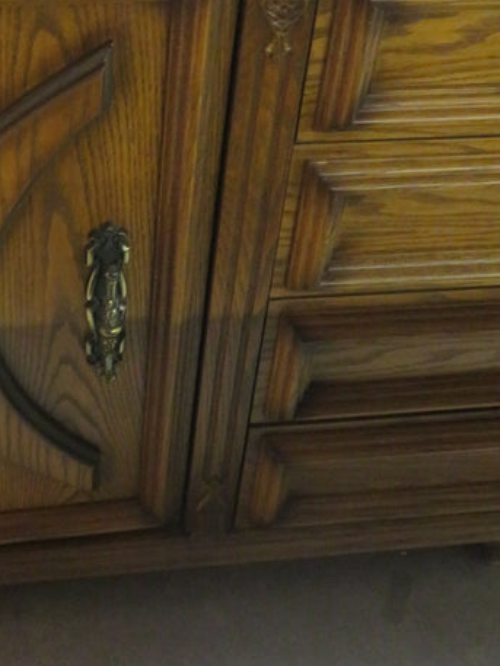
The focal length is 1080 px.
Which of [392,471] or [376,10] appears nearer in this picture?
[376,10]

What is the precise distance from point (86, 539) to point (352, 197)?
0.46m

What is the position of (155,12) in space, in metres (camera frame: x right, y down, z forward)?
(-0.06, -0.21, 0.70)

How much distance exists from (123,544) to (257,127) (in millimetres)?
491

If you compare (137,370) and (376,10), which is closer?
(376,10)

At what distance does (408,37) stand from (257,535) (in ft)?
1.84

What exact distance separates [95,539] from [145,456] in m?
0.12

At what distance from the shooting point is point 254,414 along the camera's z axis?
1.00m

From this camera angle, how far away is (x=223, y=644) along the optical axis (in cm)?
119

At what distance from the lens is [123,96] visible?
0.75 m

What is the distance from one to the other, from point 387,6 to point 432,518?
600mm

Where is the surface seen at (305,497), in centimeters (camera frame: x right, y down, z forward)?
(5, 16, 110)

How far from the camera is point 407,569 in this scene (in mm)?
1285

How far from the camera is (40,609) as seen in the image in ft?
3.90

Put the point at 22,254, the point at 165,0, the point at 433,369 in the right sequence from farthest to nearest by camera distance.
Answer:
the point at 433,369 > the point at 22,254 > the point at 165,0

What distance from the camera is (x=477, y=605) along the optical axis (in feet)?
4.15

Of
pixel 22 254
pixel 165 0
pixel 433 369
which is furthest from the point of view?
pixel 433 369

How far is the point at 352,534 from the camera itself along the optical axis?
3.76 ft

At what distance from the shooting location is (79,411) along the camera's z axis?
38.3 inches

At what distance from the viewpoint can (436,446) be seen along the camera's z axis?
1070 millimetres

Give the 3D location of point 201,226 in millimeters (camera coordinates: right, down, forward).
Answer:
(-38, -83, 843)

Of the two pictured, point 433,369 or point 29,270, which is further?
point 433,369

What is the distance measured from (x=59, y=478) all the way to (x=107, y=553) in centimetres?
11
